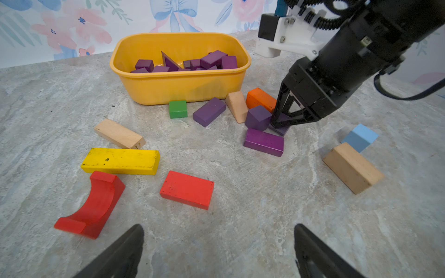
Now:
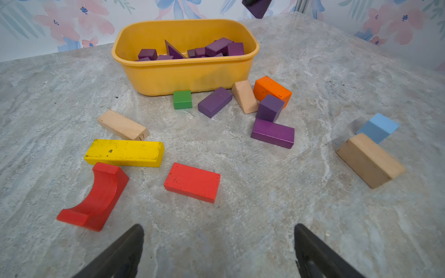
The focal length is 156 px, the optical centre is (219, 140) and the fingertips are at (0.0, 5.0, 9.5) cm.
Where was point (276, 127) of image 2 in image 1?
[267, 136]
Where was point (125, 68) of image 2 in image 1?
[122, 78]
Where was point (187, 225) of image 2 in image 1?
[181, 231]
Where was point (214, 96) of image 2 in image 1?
[208, 106]
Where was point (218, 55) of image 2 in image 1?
[212, 67]
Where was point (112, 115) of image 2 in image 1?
[108, 123]
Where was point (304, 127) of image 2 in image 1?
[294, 136]
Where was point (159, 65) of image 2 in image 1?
[155, 77]
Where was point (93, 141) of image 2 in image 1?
[90, 150]
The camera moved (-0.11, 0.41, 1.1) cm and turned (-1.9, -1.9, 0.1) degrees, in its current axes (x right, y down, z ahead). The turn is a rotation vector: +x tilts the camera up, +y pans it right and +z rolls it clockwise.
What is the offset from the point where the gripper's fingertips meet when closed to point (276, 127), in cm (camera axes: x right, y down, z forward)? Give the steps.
Match in image 1: (267, 136)
Lens distortion: small
With the camera's turn undone = (267, 136) rotated by (1.9, 1.9, -0.1) degrees = (273, 131)
Shift in y = 131 - 127 = 4 px, too small to triangulate
Depth by eye: about 23.2 cm
Right of the camera = (x - centre x) * depth / focal length = (276 - 219) * 23.2 / 156 = 8.5 cm
Down from the camera = (y - centre y) * depth / focal length = (127 - 140) * 23.2 / 156 = -1.9 cm
From the fingertips = (right, down, depth) - fingertips = (8.5, -1.9, 23.2) - (0.0, 5.0, 9.5) = (8.5, -6.9, 13.7) cm
Between the fingers? no
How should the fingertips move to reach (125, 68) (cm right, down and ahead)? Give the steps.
Match in image 1: (122, 78)
Lens distortion: small
With the camera's turn undone = (122, 78) rotated by (1.9, 1.9, -0.1) degrees = (128, 73)
Shift in y = 73 - 68 = 5 px, too small to triangulate
Depth by eye: about 23.9 cm
Right of the camera: about -14.4 cm
Down from the camera: about -10.4 cm
From the fingertips = (right, down, depth) - fingertips = (-14.4, -10.4, 23.9) - (0.0, 5.0, 9.5) = (-14.4, -15.4, 14.4) cm
Between the fingers? no
